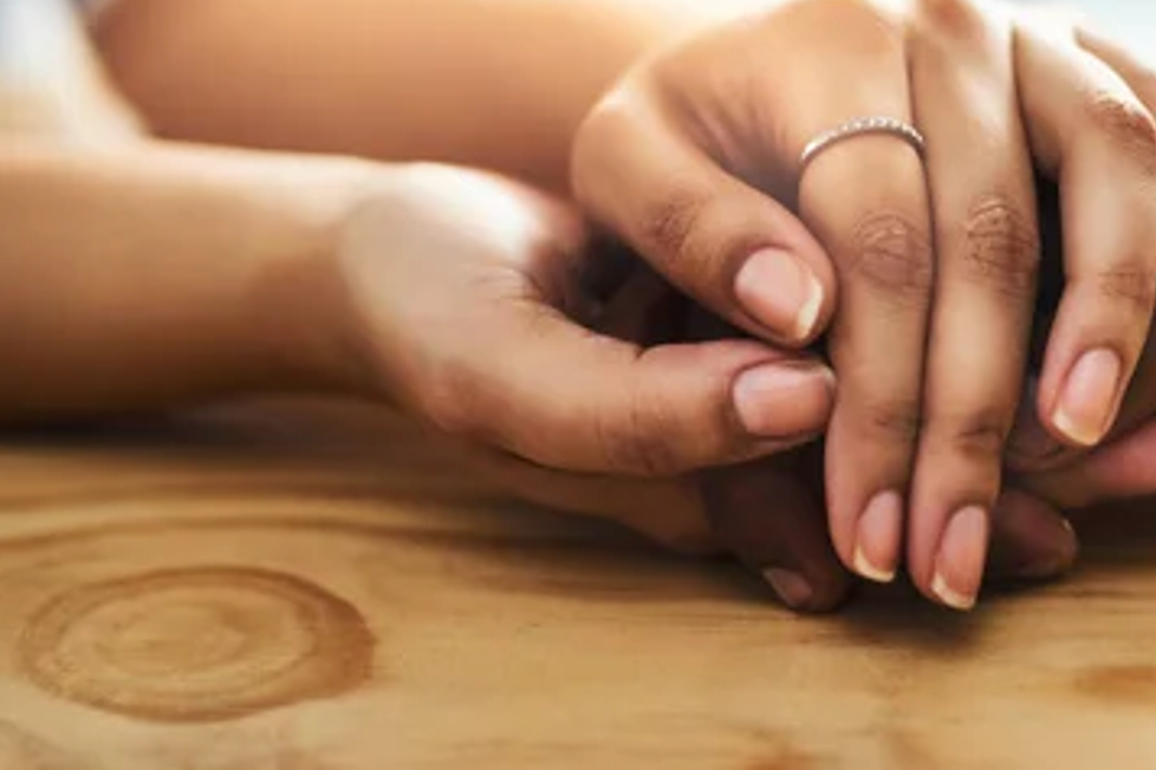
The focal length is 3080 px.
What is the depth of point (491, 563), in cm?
45.8
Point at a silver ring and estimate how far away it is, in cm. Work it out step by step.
Position in the image: (858, 131)
Opposite edges: (803, 147), (920, 131)
Size in pixels = sqrt((920 - 803)^2 + (147 - 131)^2) = 118 px
Physical size ≈ 1.8 cm
Distance = focal length * physical size / size in pixels = 3080 * 1.8 / 118 = 47.0 cm
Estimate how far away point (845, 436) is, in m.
0.448
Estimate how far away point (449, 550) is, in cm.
46.2
